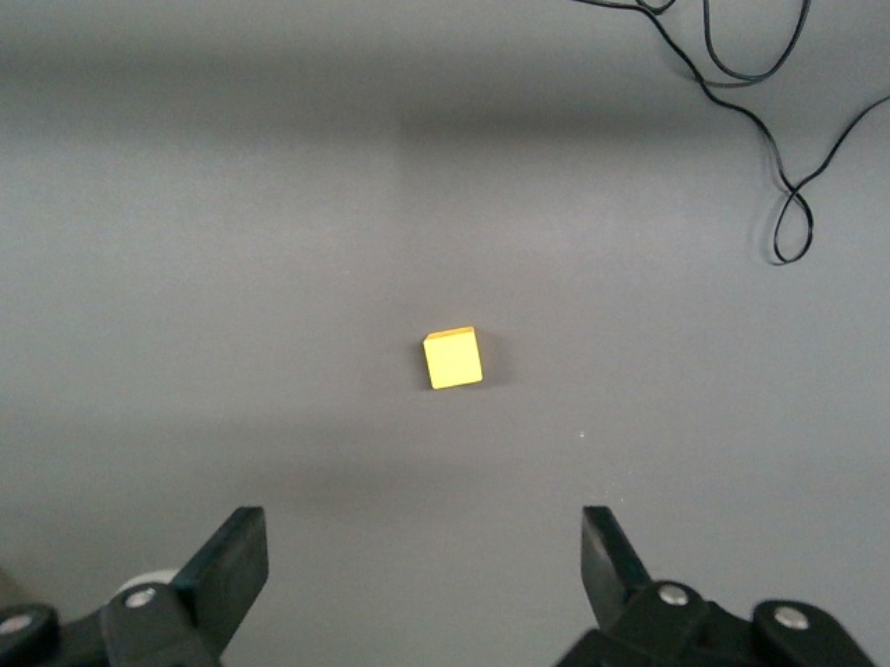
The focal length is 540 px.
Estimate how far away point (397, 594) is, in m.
0.620
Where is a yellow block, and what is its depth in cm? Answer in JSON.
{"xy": [452, 350], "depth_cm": 53.4}
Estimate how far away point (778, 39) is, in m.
0.533
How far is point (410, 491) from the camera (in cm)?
60.4
